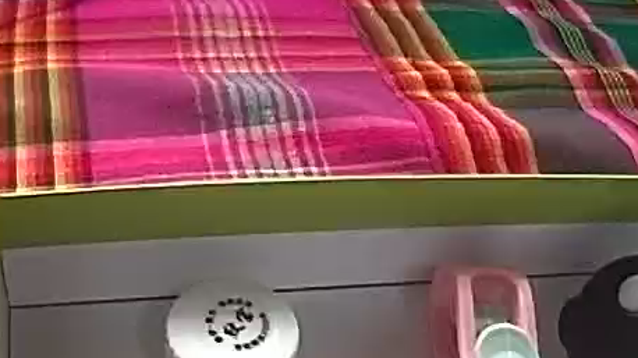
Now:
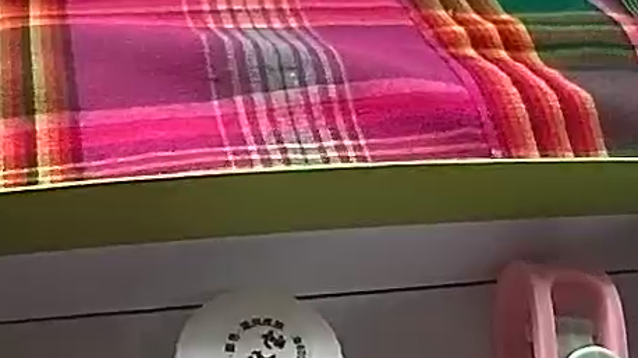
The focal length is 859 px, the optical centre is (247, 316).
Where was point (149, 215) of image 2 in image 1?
[148, 217]
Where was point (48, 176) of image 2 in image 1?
[66, 187]
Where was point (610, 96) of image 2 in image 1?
[547, 131]
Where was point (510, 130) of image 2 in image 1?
[454, 158]
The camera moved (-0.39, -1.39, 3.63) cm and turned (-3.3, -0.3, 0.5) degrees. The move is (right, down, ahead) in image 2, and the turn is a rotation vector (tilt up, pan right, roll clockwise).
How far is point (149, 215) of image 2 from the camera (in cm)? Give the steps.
Same point in image 1: (148, 217)
Lens distortion: small
Corrected for the turn = (148, 217) rotated by (3.3, 0.3, -0.5) degrees = (151, 167)
Shift in y = 167 - 215 = -48 px
Pixels from centre = 167 - 316 = -149 px
Depth = (focal length * move down - pixels from centre * move ahead) / shift = (859 * (-1.39) - (-149) * 3.63) / (-48) = (-1194.01 - (-540.87)) / (-48) = -653.14 / (-48) = 13.6 cm
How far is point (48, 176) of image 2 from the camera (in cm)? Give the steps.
Same point in image 1: (66, 187)
Lens distortion: too large to triangulate
Depth by eye ≈ 18.1 cm
